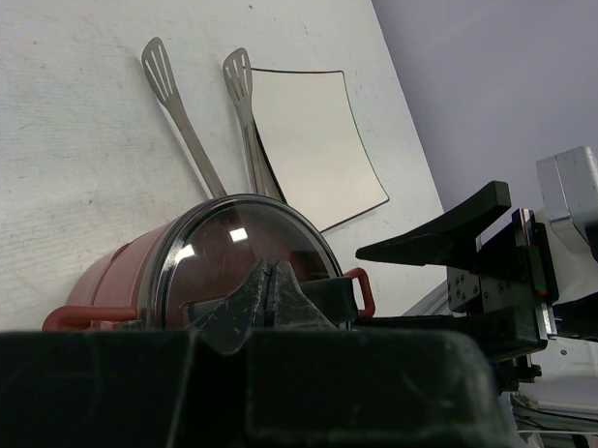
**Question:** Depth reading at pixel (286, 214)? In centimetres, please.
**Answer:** 24.7 centimeters

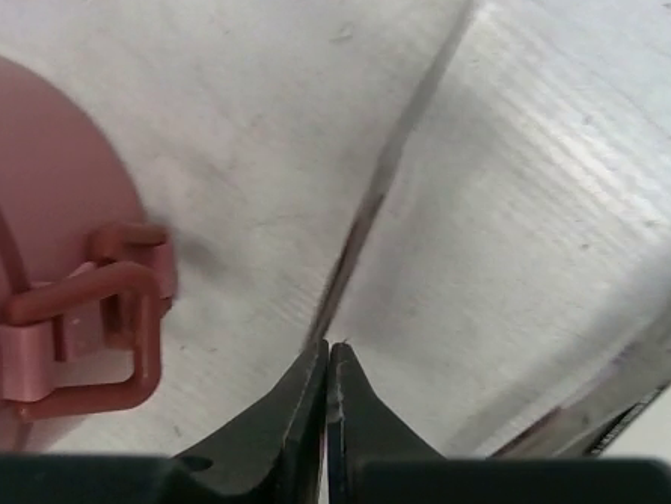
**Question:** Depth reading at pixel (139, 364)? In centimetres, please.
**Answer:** 15.0 centimeters

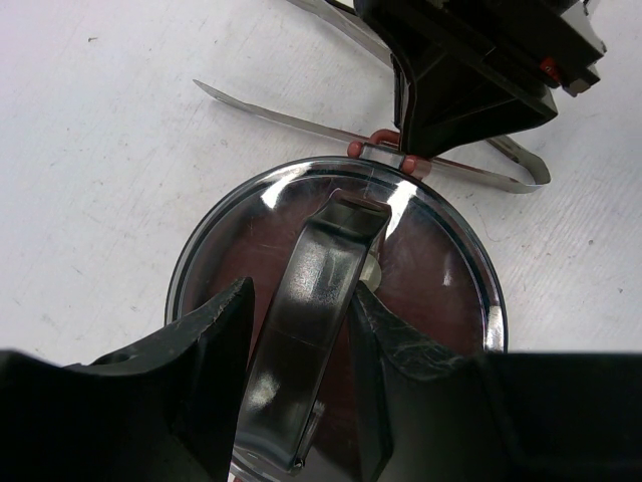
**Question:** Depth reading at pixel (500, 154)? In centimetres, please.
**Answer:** 28.8 centimeters

